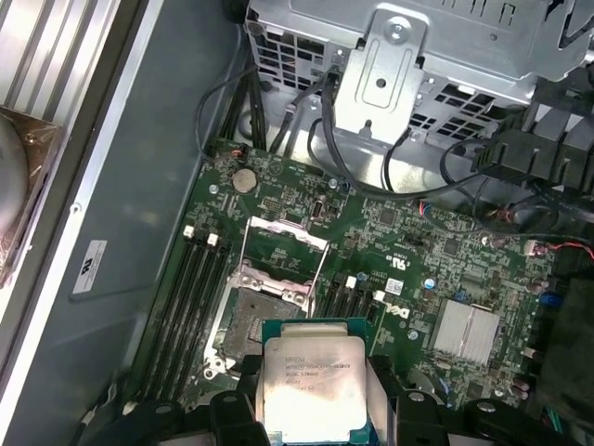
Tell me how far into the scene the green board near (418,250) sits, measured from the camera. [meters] Estimated at 0.31 meters.
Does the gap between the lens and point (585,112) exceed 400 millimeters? no
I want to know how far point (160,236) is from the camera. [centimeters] Looks like 28 centimeters.
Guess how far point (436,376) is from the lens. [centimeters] About 30 centimeters.
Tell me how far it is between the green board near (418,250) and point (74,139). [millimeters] Somewhere around 253 millimeters.
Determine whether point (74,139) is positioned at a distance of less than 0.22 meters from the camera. yes
